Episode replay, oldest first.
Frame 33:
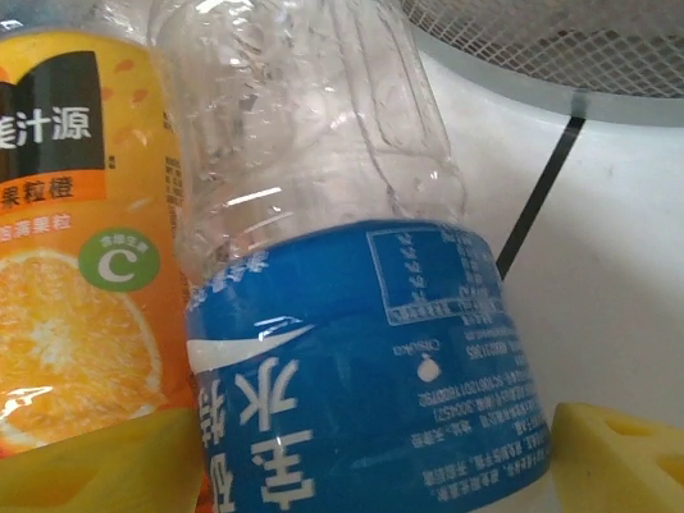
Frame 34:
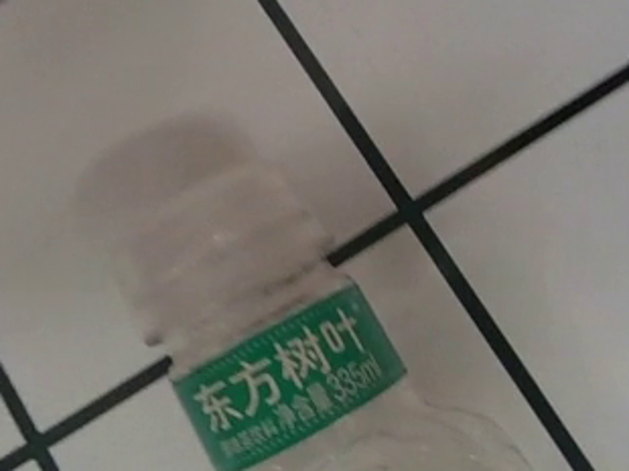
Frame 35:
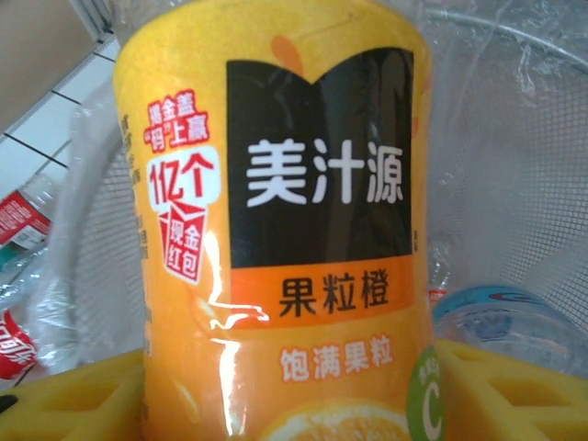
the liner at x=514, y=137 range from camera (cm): 20
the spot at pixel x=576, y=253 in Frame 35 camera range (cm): 19
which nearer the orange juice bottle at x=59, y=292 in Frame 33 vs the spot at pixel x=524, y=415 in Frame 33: spot at pixel x=524, y=415 in Frame 33
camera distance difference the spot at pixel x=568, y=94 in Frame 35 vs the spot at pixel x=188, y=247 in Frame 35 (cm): 12
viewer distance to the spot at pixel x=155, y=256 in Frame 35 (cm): 6
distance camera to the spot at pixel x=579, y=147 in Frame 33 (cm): 13
